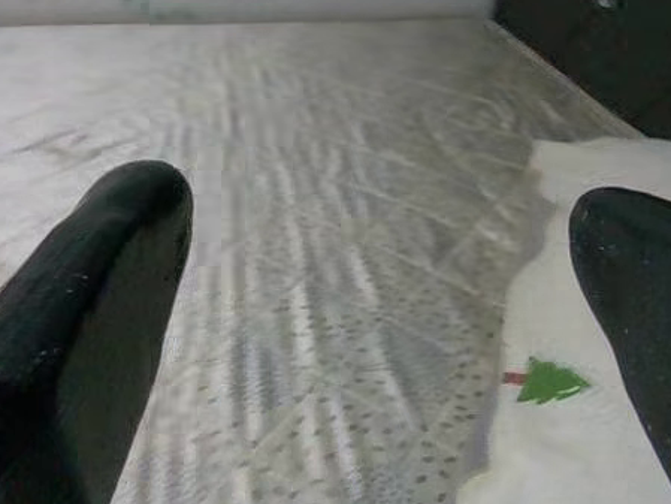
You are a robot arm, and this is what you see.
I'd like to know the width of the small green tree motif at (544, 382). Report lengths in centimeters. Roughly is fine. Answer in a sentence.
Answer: To grasp the small green tree motif at (544, 382), the gripper must open about 4 centimeters.
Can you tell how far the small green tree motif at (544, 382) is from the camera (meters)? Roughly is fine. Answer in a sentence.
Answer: Seen from the camera, the small green tree motif at (544, 382) lies at a depth of 0.40 meters.
